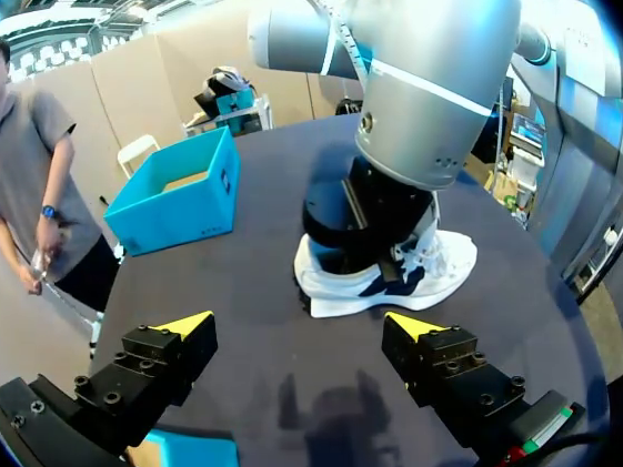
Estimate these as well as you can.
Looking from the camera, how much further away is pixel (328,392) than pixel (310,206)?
About 3.3 cm.
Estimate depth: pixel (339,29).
About 14.0 cm from the camera.
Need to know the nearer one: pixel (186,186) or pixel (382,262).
Pixel (382,262) is nearer the lens.
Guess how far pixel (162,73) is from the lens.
174.3 cm.
